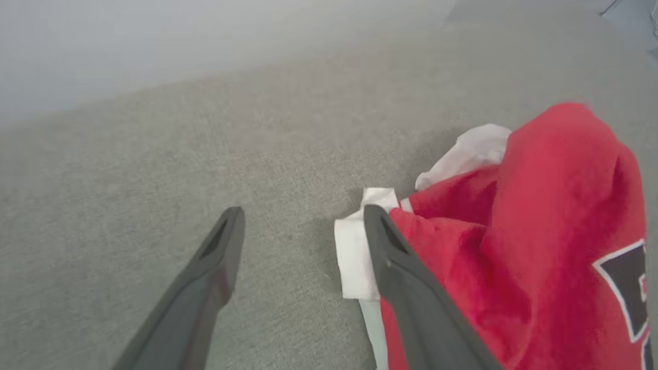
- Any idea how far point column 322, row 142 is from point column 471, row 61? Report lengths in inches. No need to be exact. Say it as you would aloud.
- Ten inches.
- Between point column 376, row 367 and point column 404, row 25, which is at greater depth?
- Point column 404, row 25.
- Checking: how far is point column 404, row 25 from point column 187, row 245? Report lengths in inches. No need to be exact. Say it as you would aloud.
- Twenty-one inches.
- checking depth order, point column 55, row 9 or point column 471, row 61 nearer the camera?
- Point column 55, row 9.
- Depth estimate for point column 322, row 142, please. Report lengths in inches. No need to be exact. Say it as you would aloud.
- Eleven inches.
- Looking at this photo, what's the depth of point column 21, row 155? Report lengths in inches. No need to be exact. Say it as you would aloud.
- Nine inches.
